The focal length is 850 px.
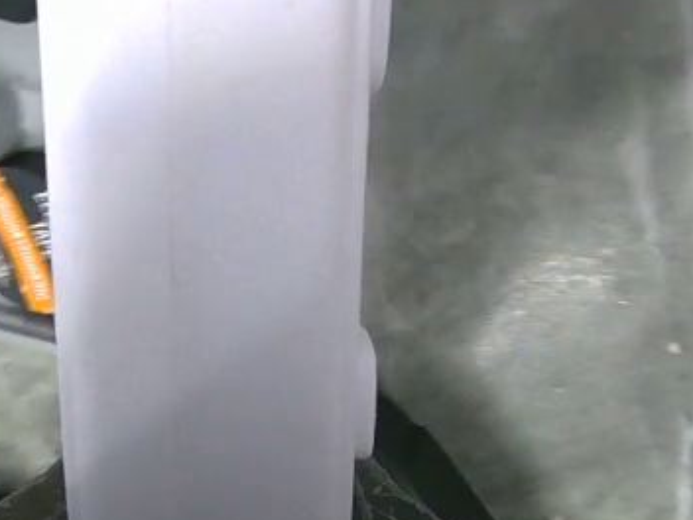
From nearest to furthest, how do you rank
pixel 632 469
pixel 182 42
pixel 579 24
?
1. pixel 182 42
2. pixel 579 24
3. pixel 632 469

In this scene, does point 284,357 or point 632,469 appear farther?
point 632,469

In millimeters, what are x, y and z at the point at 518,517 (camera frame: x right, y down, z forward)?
(48, 72, 236)

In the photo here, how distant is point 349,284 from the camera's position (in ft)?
0.271

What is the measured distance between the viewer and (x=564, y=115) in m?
0.186

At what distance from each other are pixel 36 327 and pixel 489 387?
0.404 ft

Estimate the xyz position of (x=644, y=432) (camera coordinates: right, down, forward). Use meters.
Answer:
(0.073, 0.043, 0.214)

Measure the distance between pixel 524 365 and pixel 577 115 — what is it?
0.064 meters

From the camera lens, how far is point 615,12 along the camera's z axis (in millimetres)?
175

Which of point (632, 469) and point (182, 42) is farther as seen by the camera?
point (632, 469)

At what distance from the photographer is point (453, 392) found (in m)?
0.224

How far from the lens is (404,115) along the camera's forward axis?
0.641 feet

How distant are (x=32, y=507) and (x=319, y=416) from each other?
3.8 cm

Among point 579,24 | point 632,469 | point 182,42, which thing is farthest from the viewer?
point 632,469

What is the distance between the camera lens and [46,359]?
260mm

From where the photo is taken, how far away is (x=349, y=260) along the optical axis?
82mm

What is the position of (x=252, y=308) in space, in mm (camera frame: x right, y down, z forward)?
(-9, 5, 80)

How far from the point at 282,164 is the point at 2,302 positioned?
7.13 inches

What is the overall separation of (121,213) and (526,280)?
141 mm

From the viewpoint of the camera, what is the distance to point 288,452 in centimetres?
8.3

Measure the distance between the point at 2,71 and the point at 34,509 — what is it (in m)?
0.148

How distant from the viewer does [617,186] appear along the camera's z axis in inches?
7.46

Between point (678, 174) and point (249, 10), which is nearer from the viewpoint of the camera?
point (249, 10)
